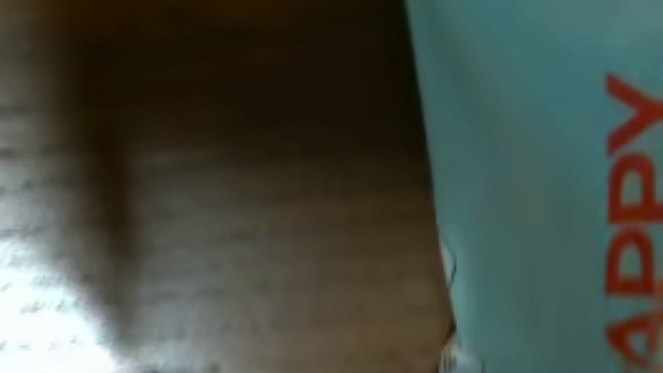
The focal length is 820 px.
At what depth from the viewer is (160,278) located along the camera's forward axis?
4.16 inches

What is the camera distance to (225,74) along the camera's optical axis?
97 mm

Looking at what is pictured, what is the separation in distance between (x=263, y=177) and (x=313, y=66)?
0.015 metres

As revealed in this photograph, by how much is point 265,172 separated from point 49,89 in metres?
0.028

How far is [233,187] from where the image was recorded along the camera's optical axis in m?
0.103

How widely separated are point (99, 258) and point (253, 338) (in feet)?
0.079

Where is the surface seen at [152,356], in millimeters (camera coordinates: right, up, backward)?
(-25, -24, -110)

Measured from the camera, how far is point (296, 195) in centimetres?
10.5

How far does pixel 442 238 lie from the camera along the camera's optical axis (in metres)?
0.107

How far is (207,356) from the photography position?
0.366ft

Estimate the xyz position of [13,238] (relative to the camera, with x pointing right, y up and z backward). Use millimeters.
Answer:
(-40, -6, -100)

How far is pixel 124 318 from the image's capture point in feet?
0.351

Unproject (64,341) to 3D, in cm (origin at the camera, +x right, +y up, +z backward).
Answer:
(-3.6, -2.1, -10.6)

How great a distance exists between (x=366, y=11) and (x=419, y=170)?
0.022 m

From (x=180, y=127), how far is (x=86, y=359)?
0.035 metres

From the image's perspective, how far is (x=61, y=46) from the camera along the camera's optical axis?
0.093 meters

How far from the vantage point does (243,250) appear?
0.107m

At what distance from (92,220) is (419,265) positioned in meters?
0.044
